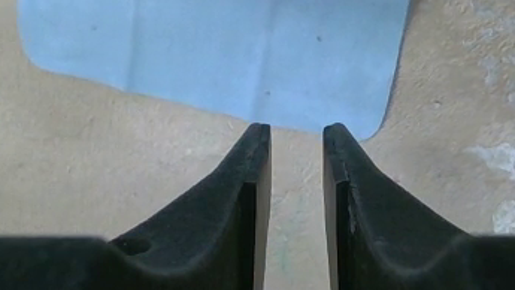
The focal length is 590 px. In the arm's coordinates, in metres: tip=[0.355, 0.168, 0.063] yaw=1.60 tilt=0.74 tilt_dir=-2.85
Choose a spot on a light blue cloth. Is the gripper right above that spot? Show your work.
Light blue cloth: at (253, 21)
Going straight down, the gripper lands at: (330, 95)
Gap right in the picture ≈ -0.026 m
Gap up in the picture ≈ 0.025 m
Picture right, in the arm's axes = (cos(yaw), sin(yaw)) = (cos(1.60), sin(1.60)) = (-0.029, 1.000)
Picture up, in the arm's axes = (-sin(yaw), cos(yaw)) = (-1.000, -0.029)
Move = gap right × picture right + gap up × picture up = -0.026 × (-0.029, 1.000) + 0.025 × (-1.000, -0.029) = (-0.024, -0.027) m
Goal = tip + move = (0.355, 0.168) + (-0.024, -0.027) = (0.331, 0.141) m
Length of the move = √((-0.024)² + (-0.027)²) = 0.036 m
Lined up (within 0.02 m)? 0.036 ≥ 0.02, so no
